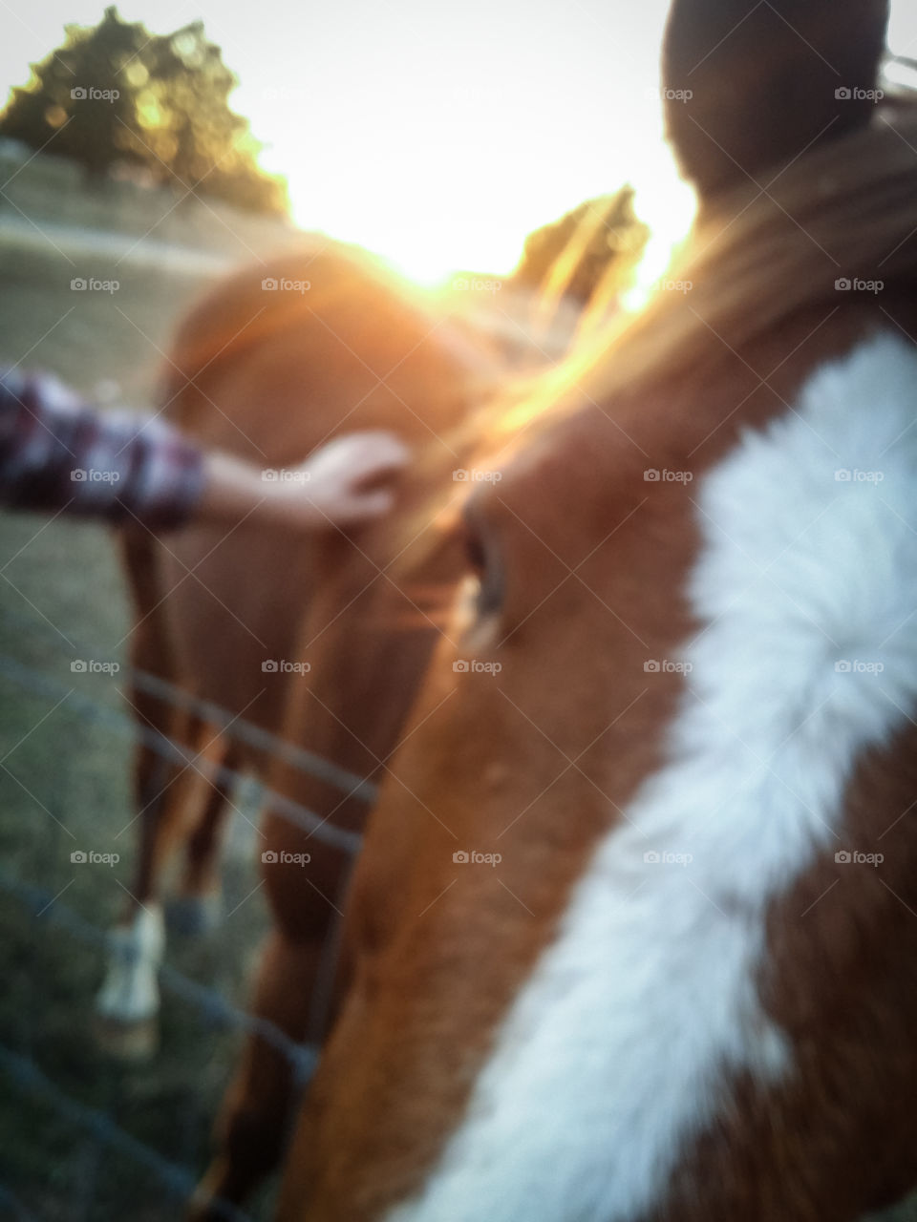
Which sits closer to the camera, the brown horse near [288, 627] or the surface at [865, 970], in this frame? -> surface at [865, 970]
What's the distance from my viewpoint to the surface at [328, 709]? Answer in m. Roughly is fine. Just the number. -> 1.2
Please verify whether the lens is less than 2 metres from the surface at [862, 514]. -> Yes.
